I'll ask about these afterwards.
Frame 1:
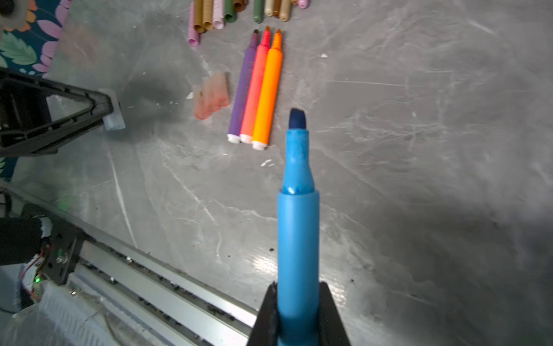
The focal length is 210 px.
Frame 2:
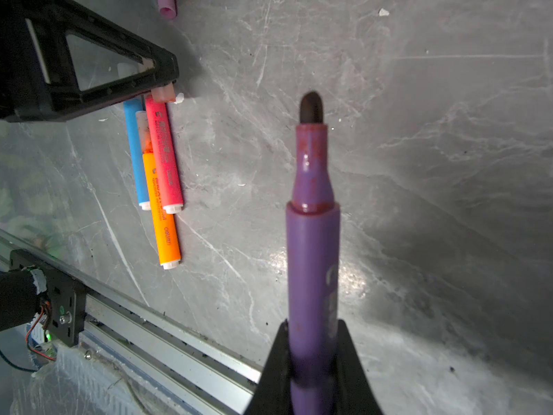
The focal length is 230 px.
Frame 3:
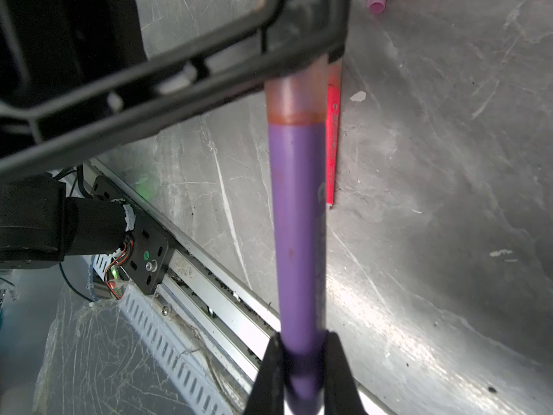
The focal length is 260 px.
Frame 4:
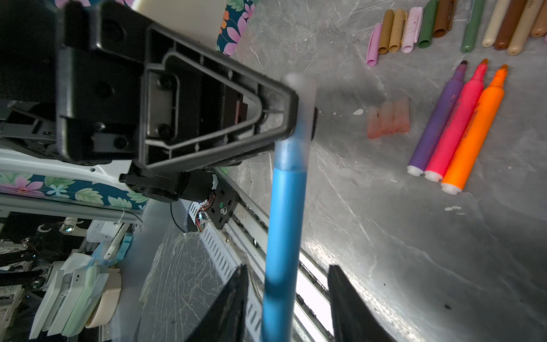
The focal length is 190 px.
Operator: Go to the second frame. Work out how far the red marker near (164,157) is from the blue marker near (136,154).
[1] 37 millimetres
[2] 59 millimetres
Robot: [1]
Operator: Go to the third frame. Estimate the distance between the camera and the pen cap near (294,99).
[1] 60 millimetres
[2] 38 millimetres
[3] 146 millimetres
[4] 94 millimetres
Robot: [1]
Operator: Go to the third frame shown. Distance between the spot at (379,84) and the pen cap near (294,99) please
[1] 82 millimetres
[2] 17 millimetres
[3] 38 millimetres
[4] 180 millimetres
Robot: [4]
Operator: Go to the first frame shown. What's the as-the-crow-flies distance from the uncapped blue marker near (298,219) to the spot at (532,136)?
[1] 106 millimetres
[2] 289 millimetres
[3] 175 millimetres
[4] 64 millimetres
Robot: [3]
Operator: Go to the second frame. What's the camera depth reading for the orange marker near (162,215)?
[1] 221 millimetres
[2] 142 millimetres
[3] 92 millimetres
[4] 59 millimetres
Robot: [1]
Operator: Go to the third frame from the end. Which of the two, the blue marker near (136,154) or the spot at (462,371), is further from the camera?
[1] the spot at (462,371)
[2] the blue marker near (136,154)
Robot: [2]
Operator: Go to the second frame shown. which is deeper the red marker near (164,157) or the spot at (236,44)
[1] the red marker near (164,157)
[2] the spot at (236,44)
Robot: [1]
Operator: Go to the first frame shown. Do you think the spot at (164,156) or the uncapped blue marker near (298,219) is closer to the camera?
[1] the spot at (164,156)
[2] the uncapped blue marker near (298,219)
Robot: [2]
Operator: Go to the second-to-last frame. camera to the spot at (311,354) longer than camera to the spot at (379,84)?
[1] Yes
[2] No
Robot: [2]
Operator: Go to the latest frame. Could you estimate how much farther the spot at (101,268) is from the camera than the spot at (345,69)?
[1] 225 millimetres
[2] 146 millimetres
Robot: [1]
